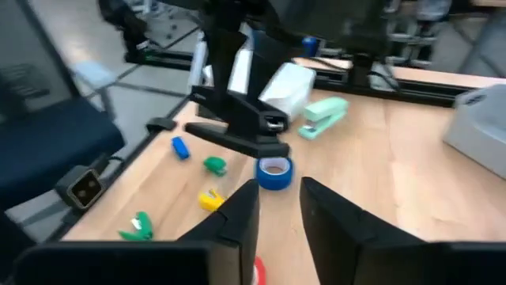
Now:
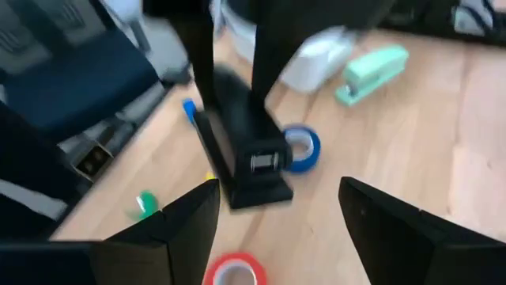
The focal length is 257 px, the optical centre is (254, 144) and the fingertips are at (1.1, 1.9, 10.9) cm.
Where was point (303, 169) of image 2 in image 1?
[283, 182]
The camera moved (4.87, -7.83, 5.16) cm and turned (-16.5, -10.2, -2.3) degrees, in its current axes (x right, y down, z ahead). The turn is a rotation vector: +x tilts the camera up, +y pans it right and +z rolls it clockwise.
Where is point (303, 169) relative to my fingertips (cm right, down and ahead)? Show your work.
In image 1: (283, 182)
Lens distortion: small
Without the rotation = (283, 182) rotated by (16.5, 10.2, 2.3) degrees = (331, 109)
Parallax in y = 109 - 169 = -60 px
Pixels from centre = 109 - 144 = -35 px
Depth = (focal length · move down - pixels from centre · move ahead) / parallax = (257 · (-7.83) - (-35) · 5.16) / (-60) = (-2012.31 - (-180.6)) / (-60) = -1831.71 / (-60) = 30.5 cm
Right of the camera = (x - centre x) · depth / focal length = (303 - 254) · 30.5 / 257 = 5.8 cm
Down from the camera = (y - centre y) · depth / focal length = (169 - 144) · 30.5 / 257 = 3.0 cm
Offset = (right, down, depth) - fingertips = (5.8, 3.0, 30.5) - (1.1, 1.9, 10.9) = (4.7, 1.1, 19.6) cm
Between the fingers? no
